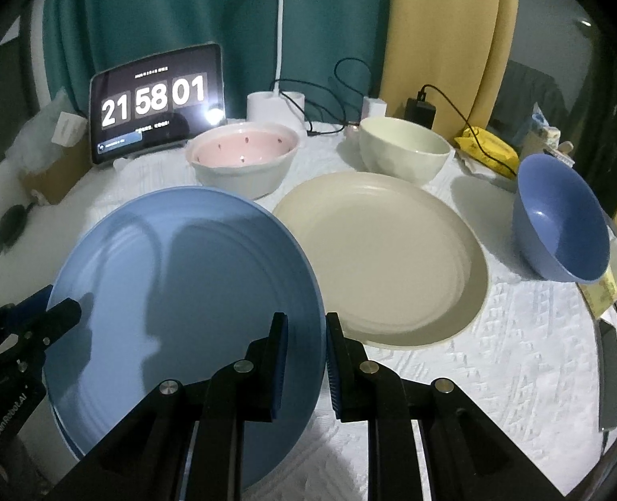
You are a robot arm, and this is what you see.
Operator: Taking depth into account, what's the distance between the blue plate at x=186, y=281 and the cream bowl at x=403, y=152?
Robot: 9.2 inches
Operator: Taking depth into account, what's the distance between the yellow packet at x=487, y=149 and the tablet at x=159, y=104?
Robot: 21.3 inches
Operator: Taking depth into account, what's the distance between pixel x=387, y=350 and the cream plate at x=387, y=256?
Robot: 3.4 inches
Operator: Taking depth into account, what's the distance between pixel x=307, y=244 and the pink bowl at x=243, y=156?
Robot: 6.1 inches
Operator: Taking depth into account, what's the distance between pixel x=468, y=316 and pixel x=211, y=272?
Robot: 7.2 inches
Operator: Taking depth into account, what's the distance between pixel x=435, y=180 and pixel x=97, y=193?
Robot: 19.4 inches
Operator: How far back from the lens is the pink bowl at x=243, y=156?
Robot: 11.1 inches
